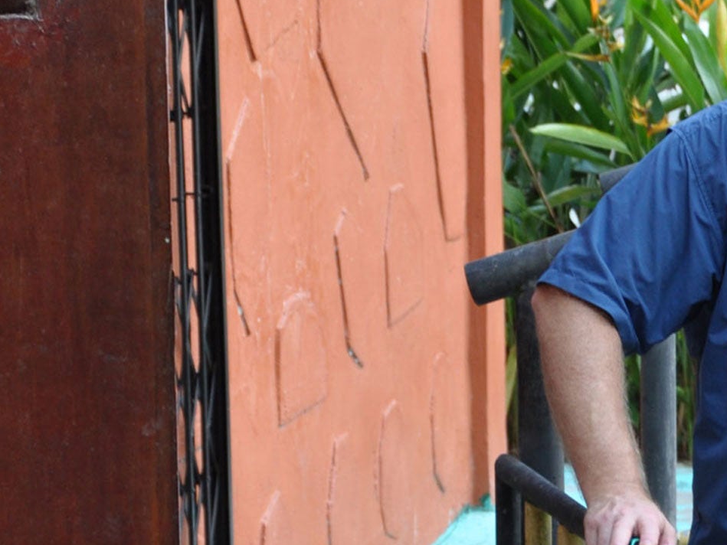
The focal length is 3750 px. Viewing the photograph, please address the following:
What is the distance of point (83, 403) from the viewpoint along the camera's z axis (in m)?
6.08

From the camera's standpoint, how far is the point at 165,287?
6.04m

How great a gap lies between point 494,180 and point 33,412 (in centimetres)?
544

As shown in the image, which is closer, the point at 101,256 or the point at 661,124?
the point at 101,256

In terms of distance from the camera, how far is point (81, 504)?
611 centimetres

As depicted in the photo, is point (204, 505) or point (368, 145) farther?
point (368, 145)

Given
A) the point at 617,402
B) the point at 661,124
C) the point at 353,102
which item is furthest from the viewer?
the point at 661,124

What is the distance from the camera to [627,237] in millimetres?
4144

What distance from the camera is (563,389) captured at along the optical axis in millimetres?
4125

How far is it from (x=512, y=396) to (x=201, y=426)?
565 centimetres

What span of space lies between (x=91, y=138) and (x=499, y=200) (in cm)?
560

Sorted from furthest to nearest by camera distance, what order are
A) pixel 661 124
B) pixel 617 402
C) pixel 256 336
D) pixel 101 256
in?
1. pixel 661 124
2. pixel 256 336
3. pixel 101 256
4. pixel 617 402

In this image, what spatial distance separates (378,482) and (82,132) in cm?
366

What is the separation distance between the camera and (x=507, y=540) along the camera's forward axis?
5.37 metres

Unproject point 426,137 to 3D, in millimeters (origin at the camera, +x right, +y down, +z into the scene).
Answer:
(175, -376, 10428)

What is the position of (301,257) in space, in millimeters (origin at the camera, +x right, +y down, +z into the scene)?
(-138, -33, 8347)

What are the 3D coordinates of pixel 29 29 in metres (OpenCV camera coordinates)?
(-0.53, -0.38, 5.94)

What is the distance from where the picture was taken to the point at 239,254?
24.6 ft

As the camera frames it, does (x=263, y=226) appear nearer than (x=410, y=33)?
Yes

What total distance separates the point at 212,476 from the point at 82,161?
113 cm

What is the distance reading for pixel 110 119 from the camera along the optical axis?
597 cm

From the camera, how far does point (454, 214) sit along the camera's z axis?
11.0 m

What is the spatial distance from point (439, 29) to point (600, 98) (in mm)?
2167
